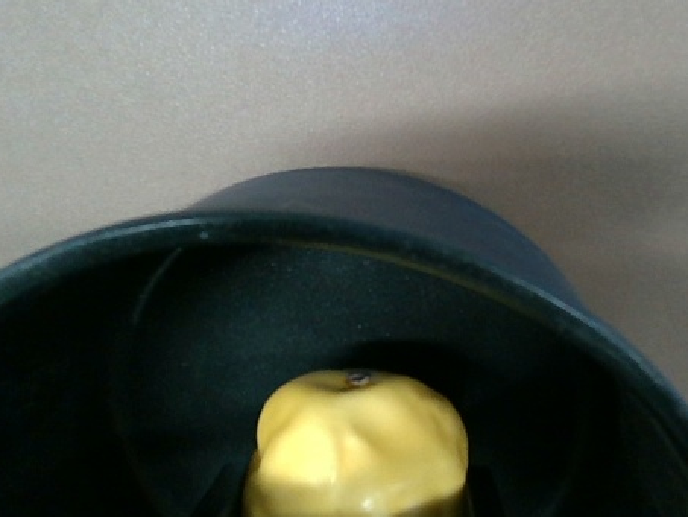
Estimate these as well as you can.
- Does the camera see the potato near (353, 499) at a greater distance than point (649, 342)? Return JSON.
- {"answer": false}
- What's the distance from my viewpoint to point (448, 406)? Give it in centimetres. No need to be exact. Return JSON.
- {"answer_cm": 15}
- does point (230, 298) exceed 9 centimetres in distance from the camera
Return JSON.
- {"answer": true}
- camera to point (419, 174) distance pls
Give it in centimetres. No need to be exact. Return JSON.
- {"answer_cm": 16}
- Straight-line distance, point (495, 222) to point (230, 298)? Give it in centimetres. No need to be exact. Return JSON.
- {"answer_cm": 8}
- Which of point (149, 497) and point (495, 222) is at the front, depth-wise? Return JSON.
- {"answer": "point (495, 222)"}
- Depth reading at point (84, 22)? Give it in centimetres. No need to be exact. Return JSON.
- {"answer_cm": 17}
